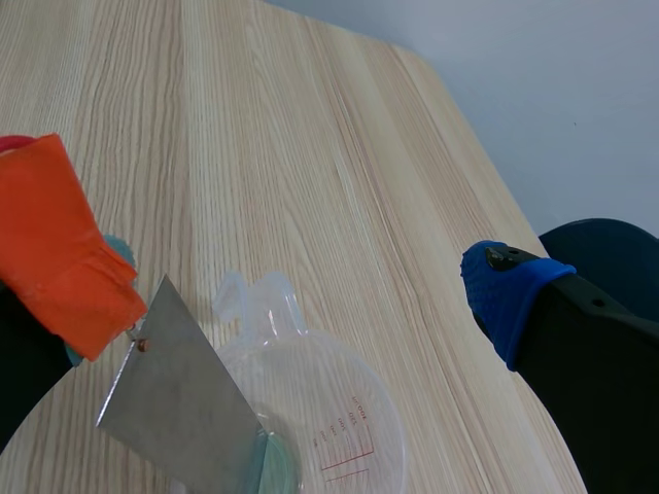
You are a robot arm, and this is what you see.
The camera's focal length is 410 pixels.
For this photo, is point (627,413) or point (35,475) closer to the camera?
Answer:
Point (627,413).
In this image, is point (504,256) over 0.07 m away from the camera?
Answer:
Yes.
Could you estimate how far point (379,100) is from the camera? Report lengths in metres.
Answer:
0.513 m.
Find the distance between point (37,311) and point (379,100). Report lengths in metres.
Answer:
0.493 m.
Distance between point (504,256) and point (549,77) please
Report lengths in metres.
Answer:
0.650 m.
In this image, which is closer: point (430,406) or point (549,77)?
Answer:
Point (430,406).
